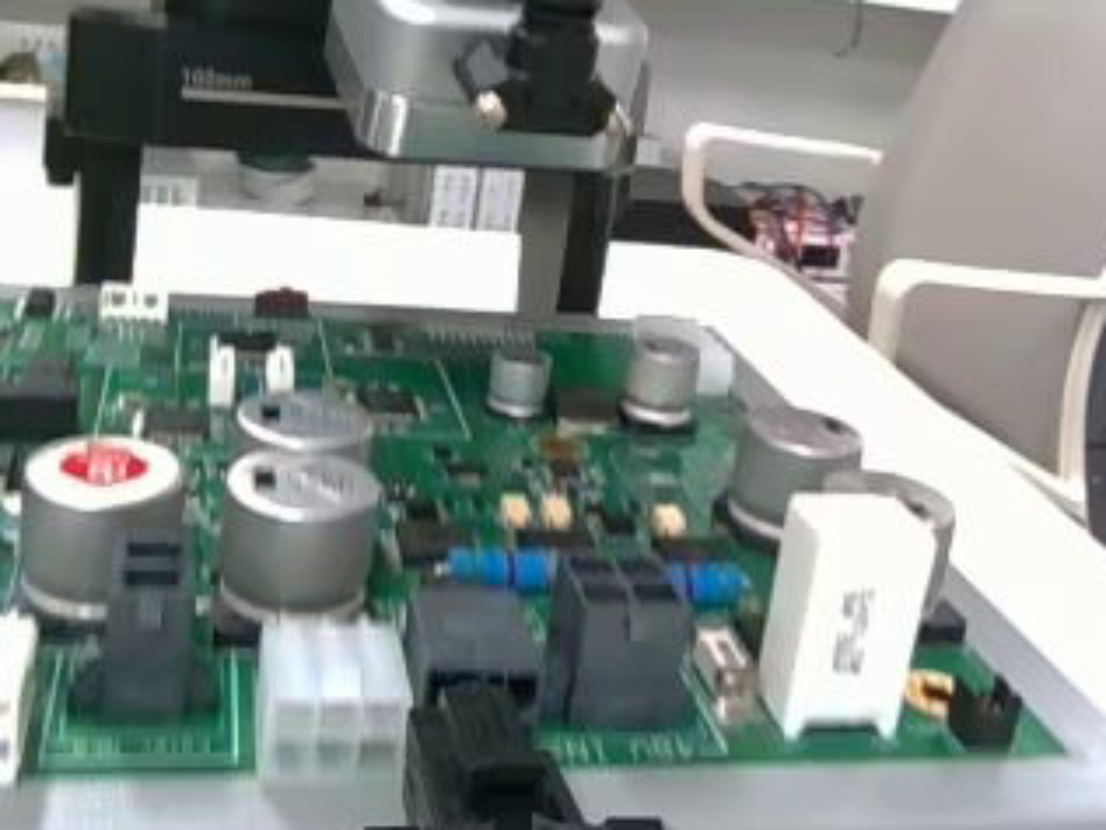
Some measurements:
What's the grasp width for the white relay block at pixel (848, 593)? Tell me briefly.

About 0.018 m across.

Estimate depth: the white relay block at pixel (848, 593). Tell me briefly.

Maybe 0.163 m.

How long is the white relay block at pixel (848, 593) please? Tell me briefly.

0.028 m end to end.

